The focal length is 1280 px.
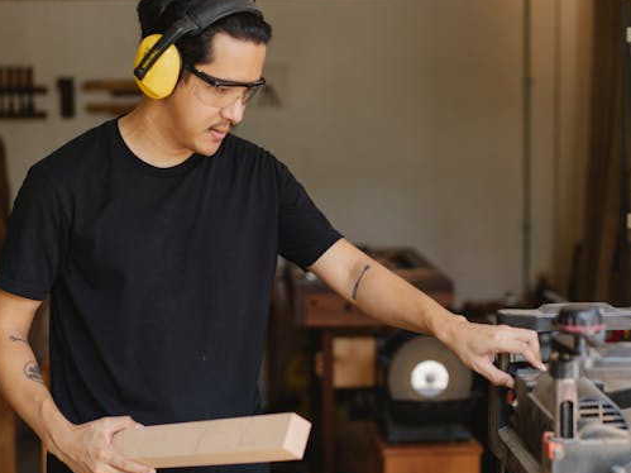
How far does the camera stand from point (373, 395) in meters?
4.40

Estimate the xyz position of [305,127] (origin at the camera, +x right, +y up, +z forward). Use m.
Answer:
(-0.05, 0.55, 6.46)

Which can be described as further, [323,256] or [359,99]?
[359,99]

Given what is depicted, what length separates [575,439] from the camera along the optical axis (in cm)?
170

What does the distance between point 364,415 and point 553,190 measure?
6.00 ft

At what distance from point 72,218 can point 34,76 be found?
4555mm

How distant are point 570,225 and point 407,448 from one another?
246 centimetres

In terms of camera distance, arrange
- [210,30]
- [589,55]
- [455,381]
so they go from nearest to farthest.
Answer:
[210,30], [455,381], [589,55]

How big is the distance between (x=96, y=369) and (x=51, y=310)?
139 millimetres

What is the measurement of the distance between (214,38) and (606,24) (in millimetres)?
3726

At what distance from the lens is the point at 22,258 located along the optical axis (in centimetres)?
199

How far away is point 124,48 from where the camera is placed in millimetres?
6424

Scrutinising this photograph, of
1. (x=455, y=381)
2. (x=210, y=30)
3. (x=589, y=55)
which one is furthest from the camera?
(x=589, y=55)

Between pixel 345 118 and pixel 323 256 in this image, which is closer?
pixel 323 256

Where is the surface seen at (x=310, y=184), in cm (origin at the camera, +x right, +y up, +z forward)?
(-3, 26, 647)

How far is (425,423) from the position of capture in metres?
4.08

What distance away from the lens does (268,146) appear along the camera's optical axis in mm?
6451

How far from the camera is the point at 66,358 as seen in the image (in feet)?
6.83

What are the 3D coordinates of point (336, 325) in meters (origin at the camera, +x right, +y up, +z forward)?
(0.08, -0.33, 4.72)

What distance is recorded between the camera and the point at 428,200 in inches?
256

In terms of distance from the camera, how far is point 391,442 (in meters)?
4.08

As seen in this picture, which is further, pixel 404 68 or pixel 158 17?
pixel 404 68

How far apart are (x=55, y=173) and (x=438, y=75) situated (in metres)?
4.59
